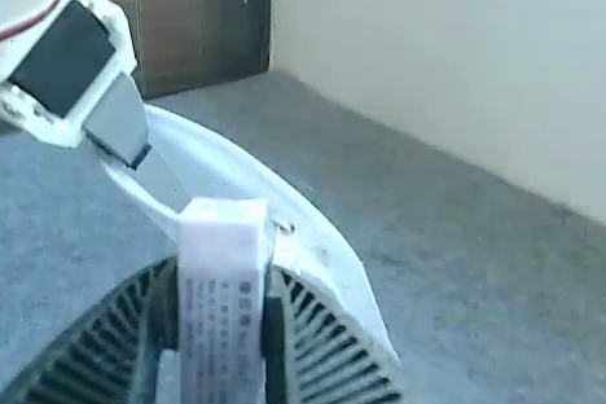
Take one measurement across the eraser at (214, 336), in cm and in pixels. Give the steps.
Physical size ≈ 1.6 cm
Endpoints: (179, 336), (260, 336)
Size in pixels = 260 − 179 = 81 px
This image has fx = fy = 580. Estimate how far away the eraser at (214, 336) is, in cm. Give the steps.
Distance from the camera = focal length × physical size / size in pixels = 580 × 1.6 / 81 = 11.5 cm
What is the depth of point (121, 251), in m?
0.463
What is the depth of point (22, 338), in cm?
38.1
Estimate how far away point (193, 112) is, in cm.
73.2
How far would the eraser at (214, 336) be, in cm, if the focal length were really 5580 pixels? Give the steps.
Distance from the camera = focal length × physical size / size in pixels = 5580 × 1.6 / 81 = 110.2 cm
